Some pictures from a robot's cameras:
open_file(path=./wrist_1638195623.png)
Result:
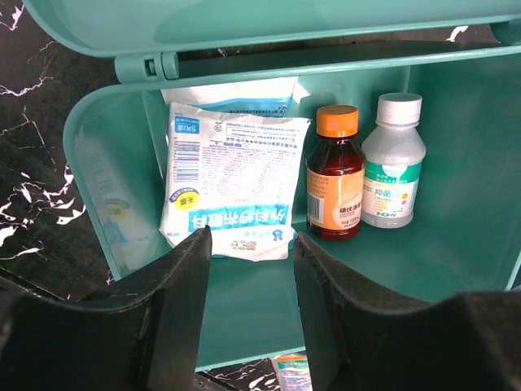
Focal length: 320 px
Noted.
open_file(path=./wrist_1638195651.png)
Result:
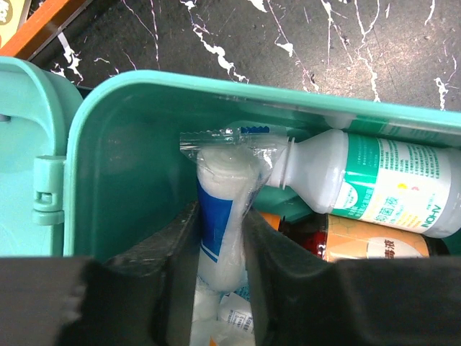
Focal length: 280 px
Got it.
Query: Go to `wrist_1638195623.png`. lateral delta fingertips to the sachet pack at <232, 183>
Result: left by 0.014 metres
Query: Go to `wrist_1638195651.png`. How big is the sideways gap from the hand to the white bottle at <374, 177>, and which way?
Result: right by 0.070 metres
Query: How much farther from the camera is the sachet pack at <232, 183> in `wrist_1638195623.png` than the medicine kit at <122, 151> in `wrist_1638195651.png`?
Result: 0.123 metres
